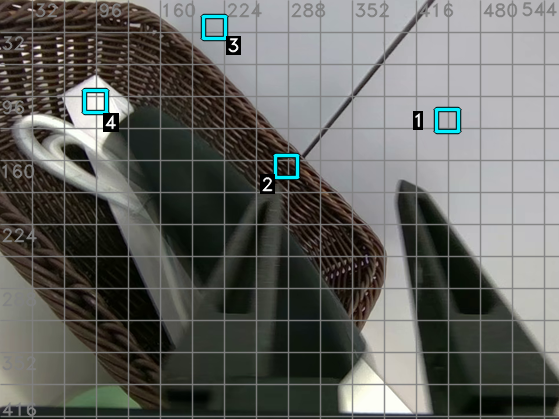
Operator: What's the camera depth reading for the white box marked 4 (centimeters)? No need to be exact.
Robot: roughly 29 centimetres
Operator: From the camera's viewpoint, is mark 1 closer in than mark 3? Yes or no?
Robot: yes
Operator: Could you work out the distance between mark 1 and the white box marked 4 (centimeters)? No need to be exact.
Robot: roughly 25 centimetres
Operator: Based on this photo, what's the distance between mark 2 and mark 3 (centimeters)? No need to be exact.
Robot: roughly 13 centimetres
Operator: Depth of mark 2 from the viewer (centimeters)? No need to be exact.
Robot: roughly 30 centimetres
